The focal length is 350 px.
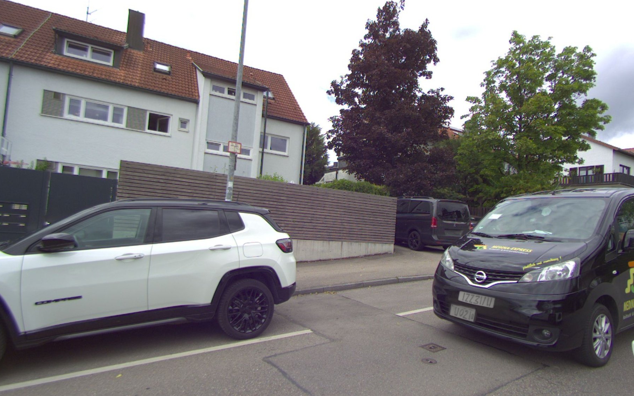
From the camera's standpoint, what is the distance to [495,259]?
4.47 m

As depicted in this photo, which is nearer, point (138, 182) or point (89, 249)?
point (89, 249)

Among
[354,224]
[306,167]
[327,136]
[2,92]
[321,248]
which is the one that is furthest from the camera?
[306,167]

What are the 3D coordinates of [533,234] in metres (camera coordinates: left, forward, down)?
(-2.95, 4.75, 0.49)

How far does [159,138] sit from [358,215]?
33.8 ft

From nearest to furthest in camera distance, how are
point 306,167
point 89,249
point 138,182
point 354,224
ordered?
point 89,249, point 138,182, point 354,224, point 306,167

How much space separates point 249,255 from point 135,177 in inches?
200

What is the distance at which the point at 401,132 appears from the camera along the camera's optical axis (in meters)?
17.1

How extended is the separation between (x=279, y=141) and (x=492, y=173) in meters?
11.7

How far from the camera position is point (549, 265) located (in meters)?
3.95

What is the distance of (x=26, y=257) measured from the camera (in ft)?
10.3

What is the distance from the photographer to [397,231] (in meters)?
13.5

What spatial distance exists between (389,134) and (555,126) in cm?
709

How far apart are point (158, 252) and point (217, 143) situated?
12.9 meters

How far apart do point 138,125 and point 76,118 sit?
2298mm

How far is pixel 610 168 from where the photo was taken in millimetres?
36863

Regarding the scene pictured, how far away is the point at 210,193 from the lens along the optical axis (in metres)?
8.74

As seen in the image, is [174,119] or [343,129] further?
[343,129]

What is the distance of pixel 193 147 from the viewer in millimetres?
16157

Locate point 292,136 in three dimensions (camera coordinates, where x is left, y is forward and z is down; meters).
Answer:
(1.33, 18.88, -3.20)

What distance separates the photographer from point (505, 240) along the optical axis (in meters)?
4.80

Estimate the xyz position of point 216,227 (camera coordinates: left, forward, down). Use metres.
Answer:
(1.21, 4.16, 0.34)
